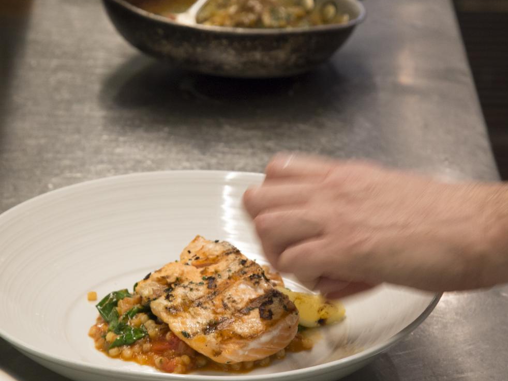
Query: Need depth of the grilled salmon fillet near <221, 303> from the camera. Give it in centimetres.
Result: 70.8
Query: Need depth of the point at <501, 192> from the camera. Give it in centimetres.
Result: 66.0
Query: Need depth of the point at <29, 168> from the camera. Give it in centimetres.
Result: 91.6
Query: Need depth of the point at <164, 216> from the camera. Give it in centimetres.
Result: 81.1
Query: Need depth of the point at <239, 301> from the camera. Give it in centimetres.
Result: 70.5
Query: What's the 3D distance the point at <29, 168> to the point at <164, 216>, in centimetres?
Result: 16.6
